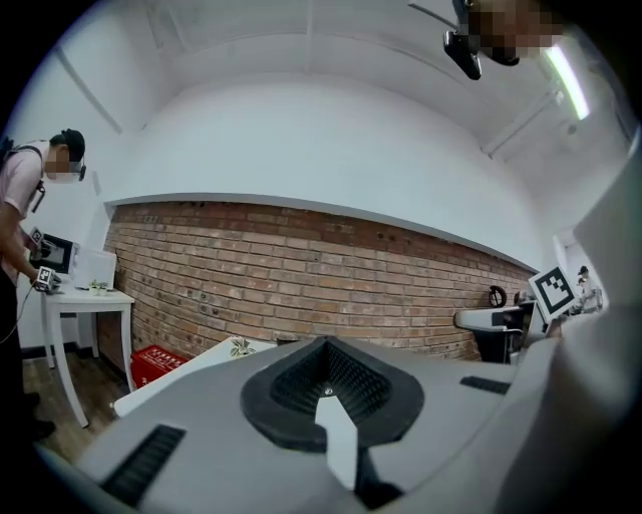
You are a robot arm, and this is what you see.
In this image, the depth of pixel (331, 284) is roughly 73.5 cm.
The image puts pixel (357, 321) at a depth of 71.1 cm.
The distance from pixel (339, 244) to pixel (258, 189) is 48.6 cm.
The Euclidean distance from pixel (331, 284) to pixel (298, 310) measures 20.4 cm.
Pixel (428, 311) appears at a camera distance of 75.8 cm.
Between pixel (339, 244) and pixel (258, 189), the nearer to the camera turns out to be pixel (258, 189).
